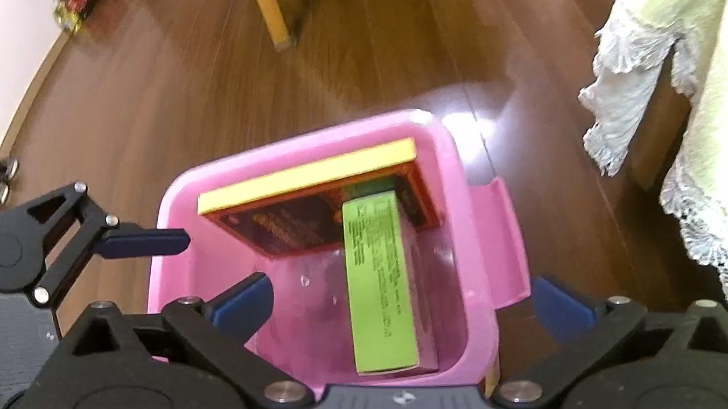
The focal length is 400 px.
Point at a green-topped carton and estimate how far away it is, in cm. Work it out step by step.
Location: (380, 280)
Opposite edges: (348, 290), (414, 280)
Size in the image = √((414 - 348)² + (290 - 280)²) = 67 px
True size ≈ 4.4 cm
Depth = focal length × true size / size in the image = 400 × 4.4 / 67 = 26.3 cm
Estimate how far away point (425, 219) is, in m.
0.33
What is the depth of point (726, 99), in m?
0.20
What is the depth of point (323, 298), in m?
0.35
